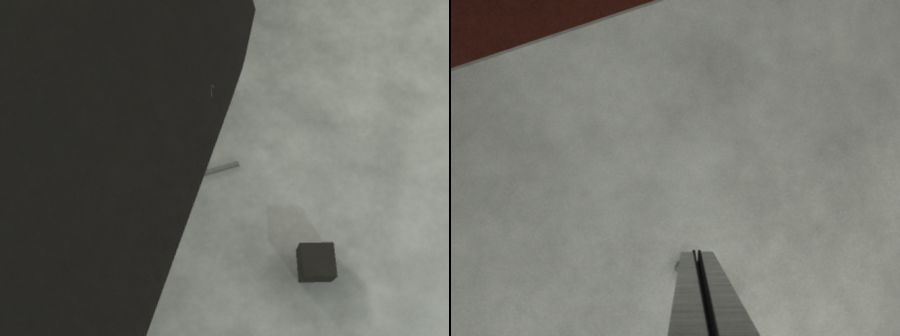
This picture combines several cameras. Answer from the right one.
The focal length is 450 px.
Please tell me the depth of pixel (x=499, y=84) as seen from the camera. Roughly is fine.
About 229 mm
Can you tell how far pixel (x=656, y=302) is from the camera? Roughly is fine.
About 252 mm
what depth is pixel (x=651, y=222) at
Roughly is fine.
About 249 mm
